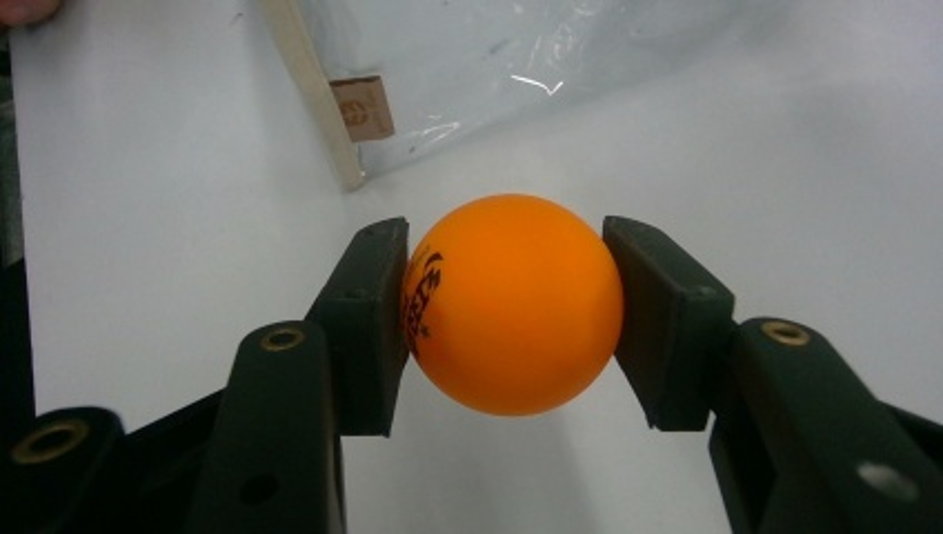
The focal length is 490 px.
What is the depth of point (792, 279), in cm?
18.1
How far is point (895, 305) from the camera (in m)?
0.175
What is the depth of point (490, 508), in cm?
17.5
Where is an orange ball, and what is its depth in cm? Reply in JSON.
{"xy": [512, 290], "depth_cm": 8.3}
